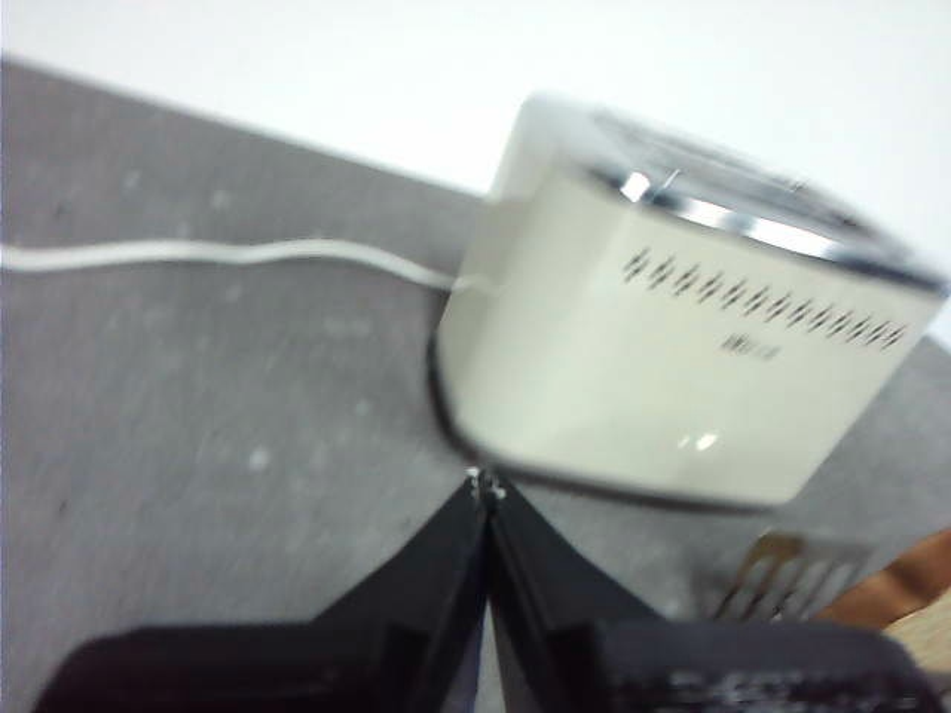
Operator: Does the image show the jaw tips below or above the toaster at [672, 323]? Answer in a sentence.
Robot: In the image, the jaw tips are below the toaster at [672, 323].
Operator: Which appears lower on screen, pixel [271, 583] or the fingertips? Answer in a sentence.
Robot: Pixel [271, 583] is lower in the image.
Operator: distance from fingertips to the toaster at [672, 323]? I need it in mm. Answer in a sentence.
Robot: The toaster at [672, 323] is located 219 mm from the end effector's fingertips.
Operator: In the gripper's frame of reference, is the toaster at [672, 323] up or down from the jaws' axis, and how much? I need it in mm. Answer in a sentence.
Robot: The up/down offset of the toaster at [672, 323] from the tool axis, in gripper coordinates, is 27 mm down.
